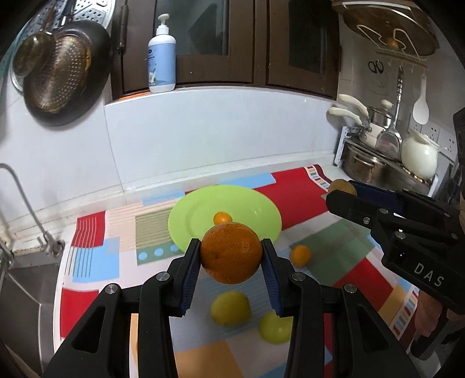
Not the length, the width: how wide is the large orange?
~3.8 centimeters
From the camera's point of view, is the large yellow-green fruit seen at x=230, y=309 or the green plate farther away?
The green plate
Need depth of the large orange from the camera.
~9.6 centimeters
